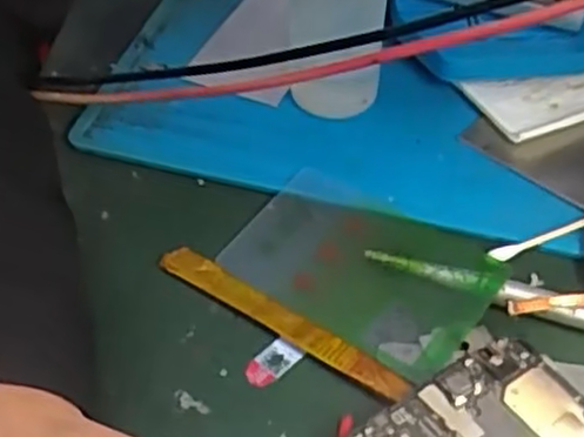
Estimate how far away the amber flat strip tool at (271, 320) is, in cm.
26.1
